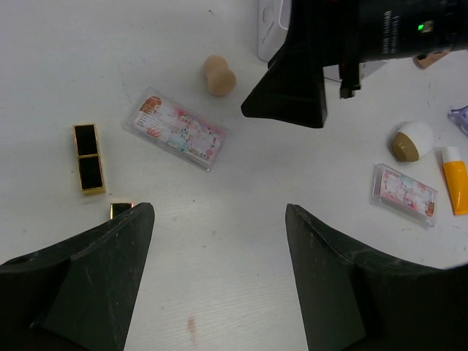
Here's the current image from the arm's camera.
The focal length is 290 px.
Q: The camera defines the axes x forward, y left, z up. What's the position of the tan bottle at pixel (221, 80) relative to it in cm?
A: (37.1, 0.9, 12.7)
